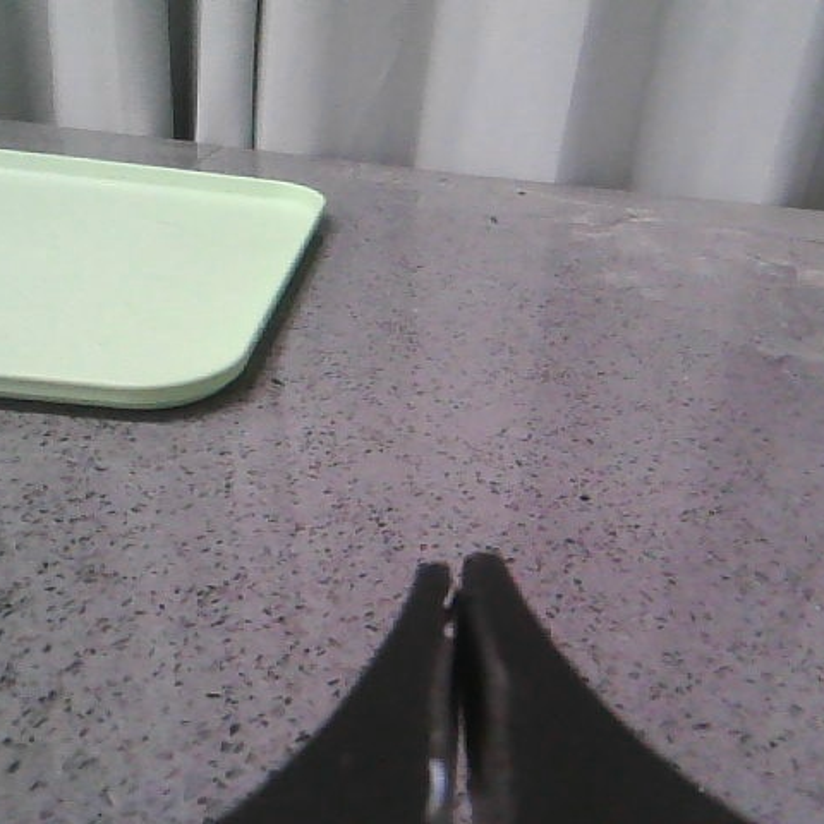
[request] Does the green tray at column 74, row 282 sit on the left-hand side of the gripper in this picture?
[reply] yep
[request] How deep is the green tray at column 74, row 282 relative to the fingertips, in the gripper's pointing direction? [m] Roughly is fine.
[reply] About 0.27m.
